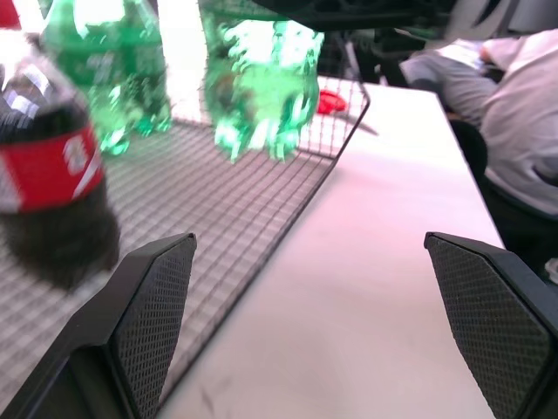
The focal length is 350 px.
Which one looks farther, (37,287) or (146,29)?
(146,29)

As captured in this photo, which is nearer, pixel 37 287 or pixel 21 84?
pixel 21 84

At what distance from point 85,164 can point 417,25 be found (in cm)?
16.9

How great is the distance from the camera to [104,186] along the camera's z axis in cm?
19.9

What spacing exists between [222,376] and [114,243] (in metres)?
0.11

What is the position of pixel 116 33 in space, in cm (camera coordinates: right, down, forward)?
(-14.6, -16.0, 30.7)

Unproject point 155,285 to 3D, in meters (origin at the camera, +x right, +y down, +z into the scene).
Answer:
(-0.026, 0.016, 0.073)

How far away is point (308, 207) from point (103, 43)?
23.0cm

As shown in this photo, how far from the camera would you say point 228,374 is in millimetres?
174

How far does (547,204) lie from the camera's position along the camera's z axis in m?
0.85

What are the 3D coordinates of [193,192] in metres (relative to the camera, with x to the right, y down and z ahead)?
(-0.076, -0.017, 0.308)

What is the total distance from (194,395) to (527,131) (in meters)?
1.00

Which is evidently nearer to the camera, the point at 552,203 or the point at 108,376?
the point at 108,376

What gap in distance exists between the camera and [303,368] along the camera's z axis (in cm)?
17.9

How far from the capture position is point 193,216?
10.99 inches

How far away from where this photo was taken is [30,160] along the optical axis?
6.23 inches

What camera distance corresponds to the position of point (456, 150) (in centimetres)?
45.5

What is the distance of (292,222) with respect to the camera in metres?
0.29

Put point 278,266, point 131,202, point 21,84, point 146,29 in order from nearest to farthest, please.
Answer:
point 21,84 < point 278,266 < point 131,202 < point 146,29

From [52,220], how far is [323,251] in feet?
0.56

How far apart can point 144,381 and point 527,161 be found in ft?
3.42

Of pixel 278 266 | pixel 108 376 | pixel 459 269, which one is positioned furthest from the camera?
pixel 278 266

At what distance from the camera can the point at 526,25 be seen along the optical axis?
0.624 feet
